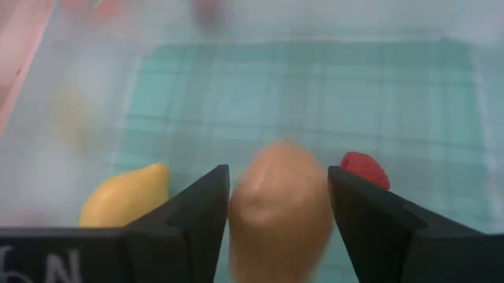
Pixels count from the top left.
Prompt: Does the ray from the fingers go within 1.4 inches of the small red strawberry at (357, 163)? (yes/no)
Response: no

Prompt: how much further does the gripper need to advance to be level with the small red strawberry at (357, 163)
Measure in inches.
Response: 1.0 inches

